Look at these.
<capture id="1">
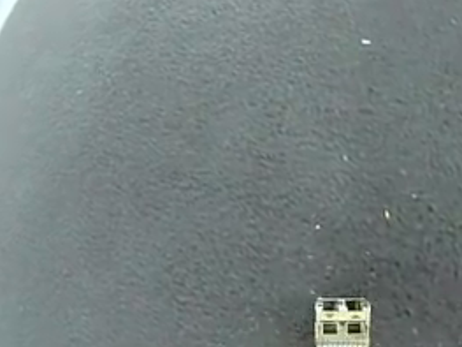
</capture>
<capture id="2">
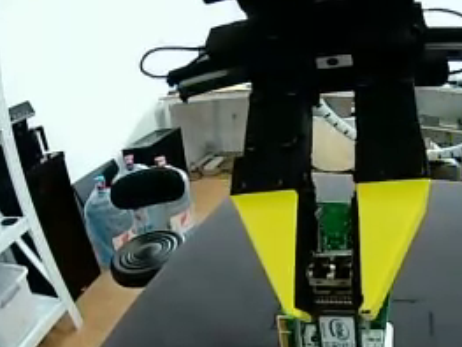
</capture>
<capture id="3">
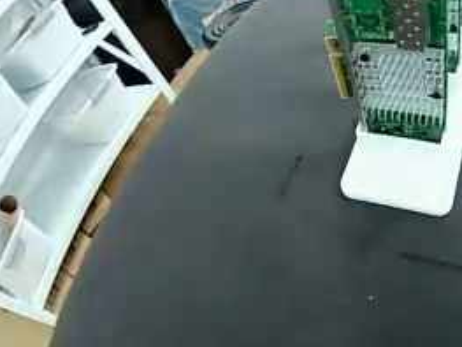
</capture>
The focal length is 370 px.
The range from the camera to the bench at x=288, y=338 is 21.3 centimeters.
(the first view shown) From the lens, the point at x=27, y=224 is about 16.0 centimeters away.
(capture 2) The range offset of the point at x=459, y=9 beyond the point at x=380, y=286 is 222.2 centimeters.
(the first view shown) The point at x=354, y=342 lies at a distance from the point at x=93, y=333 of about 9.9 centimeters.
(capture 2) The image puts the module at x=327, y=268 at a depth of 10.2 centimeters.
